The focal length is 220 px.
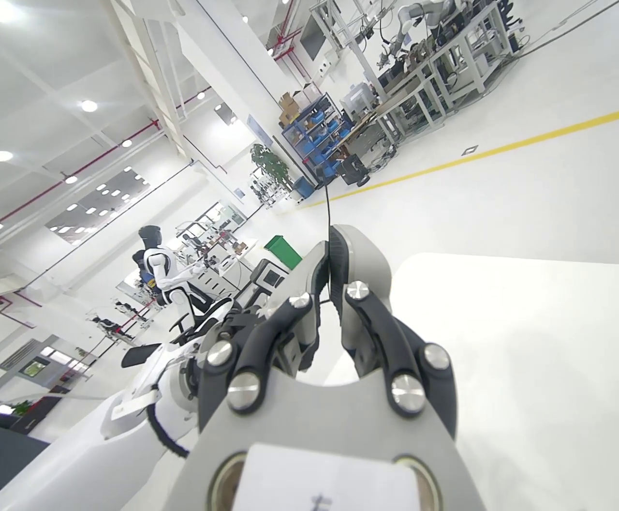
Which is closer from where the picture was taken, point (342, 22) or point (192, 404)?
point (192, 404)

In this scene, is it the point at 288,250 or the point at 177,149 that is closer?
the point at 288,250

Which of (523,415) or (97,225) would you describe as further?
(97,225)

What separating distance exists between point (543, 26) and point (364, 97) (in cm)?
261.6

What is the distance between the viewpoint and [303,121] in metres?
4.523

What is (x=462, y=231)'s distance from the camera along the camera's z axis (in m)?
1.421

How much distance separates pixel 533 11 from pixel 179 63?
7.380 m

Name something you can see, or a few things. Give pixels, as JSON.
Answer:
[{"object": "zip tie", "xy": [327, 208]}]

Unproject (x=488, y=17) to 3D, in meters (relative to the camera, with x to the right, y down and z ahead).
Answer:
(2.175, -3.002, 2.906)

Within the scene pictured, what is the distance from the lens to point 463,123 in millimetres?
2693

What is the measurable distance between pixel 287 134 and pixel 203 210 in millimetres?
3842

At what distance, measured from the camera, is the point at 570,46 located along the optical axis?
7.343 ft

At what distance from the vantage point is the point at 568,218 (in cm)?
103.8

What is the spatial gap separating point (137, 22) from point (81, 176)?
399.4cm

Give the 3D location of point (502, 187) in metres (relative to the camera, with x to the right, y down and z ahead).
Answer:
(1.195, -0.353, 1.474)

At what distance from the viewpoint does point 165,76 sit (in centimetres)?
535.2

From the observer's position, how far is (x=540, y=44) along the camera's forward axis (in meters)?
2.786

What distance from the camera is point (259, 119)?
450.0cm
